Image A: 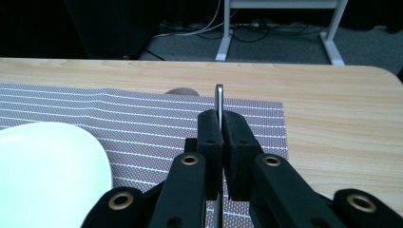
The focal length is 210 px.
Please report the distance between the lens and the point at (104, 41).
1.350 meters
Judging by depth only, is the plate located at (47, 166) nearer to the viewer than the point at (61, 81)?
yes
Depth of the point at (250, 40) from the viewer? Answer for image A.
1.591 meters
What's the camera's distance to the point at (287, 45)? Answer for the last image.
1.503 meters
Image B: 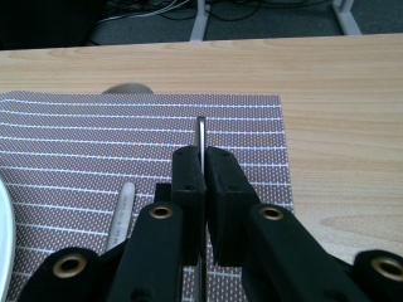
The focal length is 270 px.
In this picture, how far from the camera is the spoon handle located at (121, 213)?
0.151 meters
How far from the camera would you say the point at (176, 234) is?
0.062 meters
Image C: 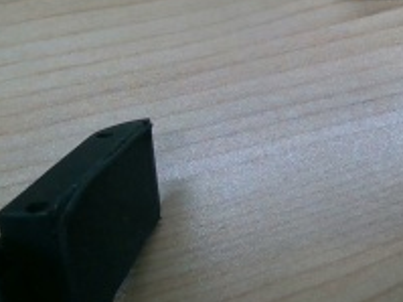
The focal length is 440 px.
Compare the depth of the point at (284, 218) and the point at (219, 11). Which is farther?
the point at (219, 11)
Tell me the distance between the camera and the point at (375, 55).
0.115 meters
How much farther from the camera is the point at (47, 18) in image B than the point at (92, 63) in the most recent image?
1.061 meters
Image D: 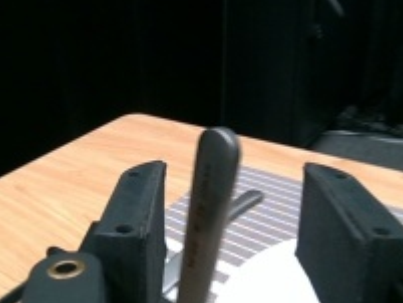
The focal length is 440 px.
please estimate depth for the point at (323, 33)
1.614 meters
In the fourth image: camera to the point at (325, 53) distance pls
1.682 meters
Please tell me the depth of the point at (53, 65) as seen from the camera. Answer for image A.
0.333 meters
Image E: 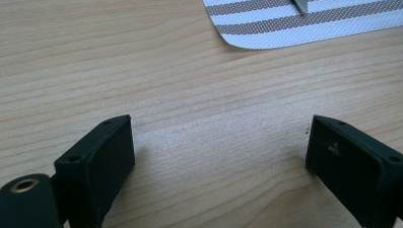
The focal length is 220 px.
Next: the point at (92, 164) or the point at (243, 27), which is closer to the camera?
the point at (92, 164)
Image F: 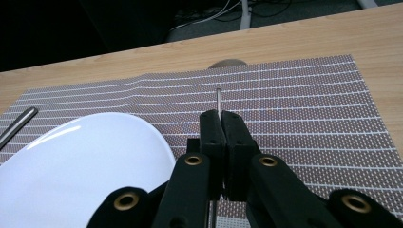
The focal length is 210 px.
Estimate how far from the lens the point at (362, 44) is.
0.196 meters
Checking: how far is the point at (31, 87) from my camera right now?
0.334 meters
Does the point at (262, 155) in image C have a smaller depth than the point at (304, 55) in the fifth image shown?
yes
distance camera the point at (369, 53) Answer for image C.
0.115 meters
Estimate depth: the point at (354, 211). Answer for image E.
0.068 meters
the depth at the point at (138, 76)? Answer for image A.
0.290 meters
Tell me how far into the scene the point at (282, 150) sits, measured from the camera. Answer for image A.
0.187 meters
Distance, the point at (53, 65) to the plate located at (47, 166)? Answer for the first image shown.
0.213 meters
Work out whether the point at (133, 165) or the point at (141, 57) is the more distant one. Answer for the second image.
the point at (141, 57)
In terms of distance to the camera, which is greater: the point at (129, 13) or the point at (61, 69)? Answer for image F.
the point at (129, 13)
